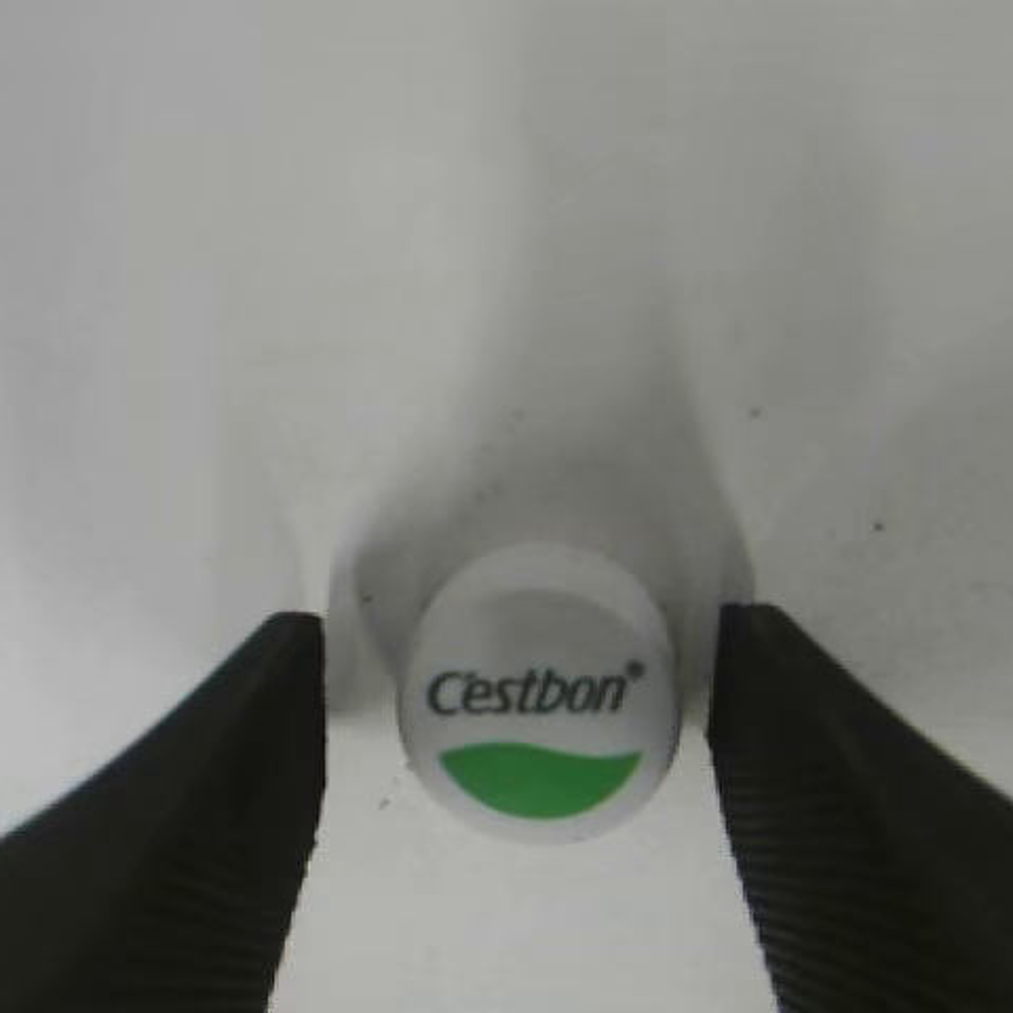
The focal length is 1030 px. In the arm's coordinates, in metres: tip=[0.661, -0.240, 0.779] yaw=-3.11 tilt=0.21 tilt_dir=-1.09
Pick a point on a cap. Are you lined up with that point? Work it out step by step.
Cap: at (532, 718)
Where the gripper would land: (527, 684)
Gap right in the image ~ 0.002 m
Gap up in the image ~ 0.007 m (measured parallel to the ground, though from here the point appears below the landing spot)
Image right, in the arm's axes = (cos(yaw), sin(yaw)) = (cos(-3.11), sin(-3.11)) = (-1.000, -0.032)
Image up, in the arm's axes = (-sin(yaw), cos(yaw)) = (0.032, -1.000)
Move = gap right * image right + gap up * image up = 0.002 * (-1.000, -0.032) + 0.007 * (0.032, -1.000) = (-0.002, -0.007) m
New position = tip + move = (0.661, -0.240) + (-0.002, -0.007) = (0.659, -0.247) m
Length of the move = sqrt((-0.002)**2 + (-0.007)**2) = 0.007 m
Lined up (within 0.02 m)? 0.007 < 0.02, so yes
